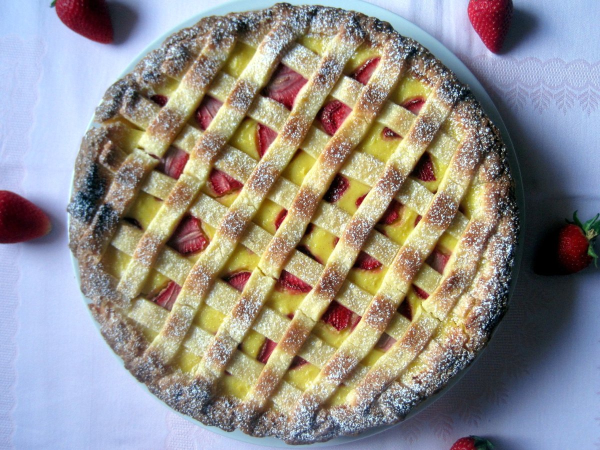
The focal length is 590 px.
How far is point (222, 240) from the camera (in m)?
0.344
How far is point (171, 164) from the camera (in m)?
0.353
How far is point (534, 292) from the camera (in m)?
0.397
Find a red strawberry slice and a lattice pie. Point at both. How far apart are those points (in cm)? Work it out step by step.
Red strawberry slice: pixel (284, 86), depth ≈ 35.7 cm
Lattice pie: pixel (294, 223), depth ≈ 34.3 cm
Difference in the image plane ≈ 8.3 cm
Depth difference = 35.7 - 34.3 = 1.4 cm
Straight-line distance = √(difference in the image plane² + depth difference²) = √(8.3² + 1.4²) = 8.4 cm
